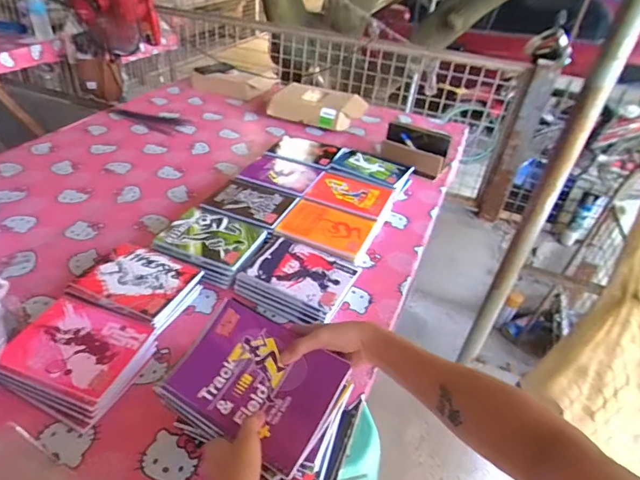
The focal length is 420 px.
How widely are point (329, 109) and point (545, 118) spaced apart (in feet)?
3.33

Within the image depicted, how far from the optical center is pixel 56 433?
1.962ft

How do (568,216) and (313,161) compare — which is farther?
(568,216)

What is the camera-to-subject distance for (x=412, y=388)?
0.51m

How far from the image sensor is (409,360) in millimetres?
511

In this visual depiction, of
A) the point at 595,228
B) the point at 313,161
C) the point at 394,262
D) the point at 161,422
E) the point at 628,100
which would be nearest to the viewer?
the point at 161,422

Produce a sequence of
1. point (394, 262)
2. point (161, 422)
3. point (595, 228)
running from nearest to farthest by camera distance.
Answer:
point (161, 422) → point (394, 262) → point (595, 228)

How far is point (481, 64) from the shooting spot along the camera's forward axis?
167.5 centimetres

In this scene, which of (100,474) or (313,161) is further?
(313,161)

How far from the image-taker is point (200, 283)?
0.86 m

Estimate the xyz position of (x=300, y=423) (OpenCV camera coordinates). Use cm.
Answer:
(-2.4, 22.1, 50.6)

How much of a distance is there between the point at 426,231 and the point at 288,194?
0.38m

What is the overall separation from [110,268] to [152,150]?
643mm

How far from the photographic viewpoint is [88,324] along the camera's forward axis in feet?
2.32

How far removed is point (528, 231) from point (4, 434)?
1353 millimetres

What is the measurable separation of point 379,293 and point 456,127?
1.13 m

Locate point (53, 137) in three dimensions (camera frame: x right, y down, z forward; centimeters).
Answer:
(-89.4, -34.3, 136.2)

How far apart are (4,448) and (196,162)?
913mm

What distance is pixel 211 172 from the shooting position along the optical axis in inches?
49.82

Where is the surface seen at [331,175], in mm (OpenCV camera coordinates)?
(29, -184, 1207)

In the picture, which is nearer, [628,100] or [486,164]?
[628,100]

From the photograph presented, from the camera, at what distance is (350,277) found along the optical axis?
87.5 centimetres

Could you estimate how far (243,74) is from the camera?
1885mm
